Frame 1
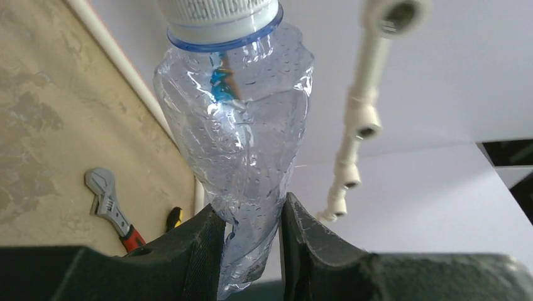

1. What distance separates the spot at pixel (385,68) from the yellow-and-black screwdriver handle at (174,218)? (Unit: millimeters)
574 mm
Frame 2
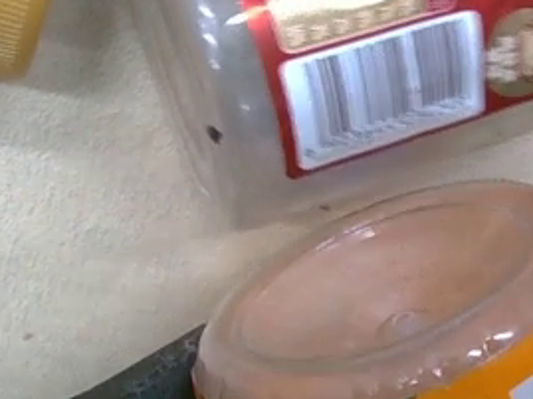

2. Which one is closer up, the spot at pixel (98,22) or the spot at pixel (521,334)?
the spot at pixel (521,334)
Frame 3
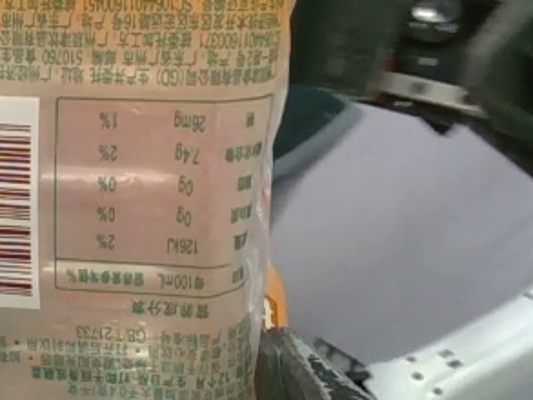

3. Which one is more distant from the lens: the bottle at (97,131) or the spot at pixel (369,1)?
the spot at pixel (369,1)
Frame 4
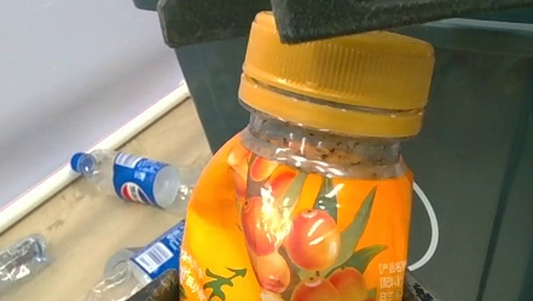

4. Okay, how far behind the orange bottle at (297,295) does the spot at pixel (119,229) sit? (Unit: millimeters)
603 mm
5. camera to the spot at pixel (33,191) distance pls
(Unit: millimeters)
773 mm
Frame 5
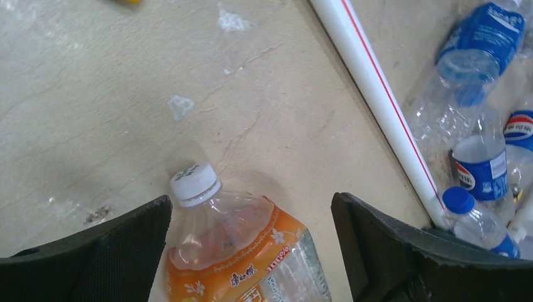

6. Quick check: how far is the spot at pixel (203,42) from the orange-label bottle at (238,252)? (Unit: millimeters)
142 mm
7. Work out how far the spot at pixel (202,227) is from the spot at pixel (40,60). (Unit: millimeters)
140 mm
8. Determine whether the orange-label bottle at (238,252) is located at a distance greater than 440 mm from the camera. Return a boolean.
false
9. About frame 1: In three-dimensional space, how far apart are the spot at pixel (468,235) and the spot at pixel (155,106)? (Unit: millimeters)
878 mm
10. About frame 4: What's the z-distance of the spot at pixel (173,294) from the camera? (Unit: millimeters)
127 mm
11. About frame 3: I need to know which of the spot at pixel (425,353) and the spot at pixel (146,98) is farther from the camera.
the spot at pixel (425,353)
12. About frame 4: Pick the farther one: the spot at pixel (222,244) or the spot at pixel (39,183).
the spot at pixel (39,183)
